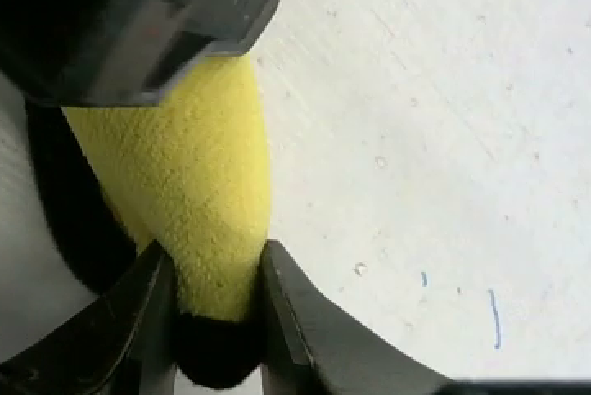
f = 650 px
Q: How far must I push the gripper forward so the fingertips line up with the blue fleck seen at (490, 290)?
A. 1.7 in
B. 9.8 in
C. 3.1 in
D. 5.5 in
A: A. 1.7 in
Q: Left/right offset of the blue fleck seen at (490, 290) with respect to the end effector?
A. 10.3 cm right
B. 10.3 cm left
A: A. 10.3 cm right
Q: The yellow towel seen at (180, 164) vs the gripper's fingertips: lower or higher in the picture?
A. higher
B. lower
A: A. higher
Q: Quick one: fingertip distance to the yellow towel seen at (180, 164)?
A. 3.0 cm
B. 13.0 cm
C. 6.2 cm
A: A. 3.0 cm
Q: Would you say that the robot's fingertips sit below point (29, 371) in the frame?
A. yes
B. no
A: B. no
